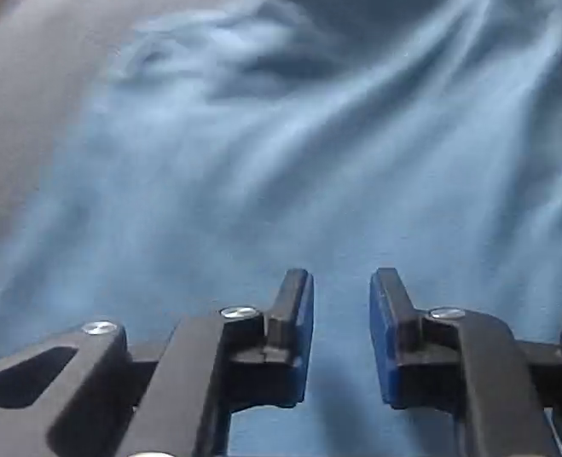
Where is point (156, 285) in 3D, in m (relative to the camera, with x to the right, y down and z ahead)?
(-0.044, 0.021, 0.224)

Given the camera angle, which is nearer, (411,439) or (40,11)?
(411,439)

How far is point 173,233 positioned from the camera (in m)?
0.236

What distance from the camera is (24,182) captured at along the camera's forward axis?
32.0cm

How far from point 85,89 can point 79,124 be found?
57 millimetres

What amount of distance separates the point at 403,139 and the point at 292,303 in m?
0.119

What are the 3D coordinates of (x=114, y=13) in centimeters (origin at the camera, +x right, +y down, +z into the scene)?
(-12.2, -15.1, 43.0)

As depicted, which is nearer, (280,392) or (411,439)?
(280,392)

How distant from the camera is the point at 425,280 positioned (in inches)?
7.02

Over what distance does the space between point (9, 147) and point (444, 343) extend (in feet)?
1.064

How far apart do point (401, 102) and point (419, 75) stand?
0.015 metres

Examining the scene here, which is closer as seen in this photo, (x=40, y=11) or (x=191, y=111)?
(x=191, y=111)

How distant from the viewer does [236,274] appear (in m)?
0.212

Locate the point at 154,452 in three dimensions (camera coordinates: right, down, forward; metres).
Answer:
(-0.014, 0.024, 0.065)

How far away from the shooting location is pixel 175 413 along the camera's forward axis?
7.3cm

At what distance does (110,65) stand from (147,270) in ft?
0.541

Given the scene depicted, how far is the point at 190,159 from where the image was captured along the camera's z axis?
0.260 metres

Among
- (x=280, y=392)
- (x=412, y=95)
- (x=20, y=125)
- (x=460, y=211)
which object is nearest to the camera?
(x=280, y=392)

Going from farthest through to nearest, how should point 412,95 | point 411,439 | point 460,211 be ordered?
point 412,95 > point 460,211 > point 411,439

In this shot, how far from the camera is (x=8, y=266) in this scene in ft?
0.872

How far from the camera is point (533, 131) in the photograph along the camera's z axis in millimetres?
192

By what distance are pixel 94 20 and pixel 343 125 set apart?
0.280 metres

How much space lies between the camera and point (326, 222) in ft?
0.689
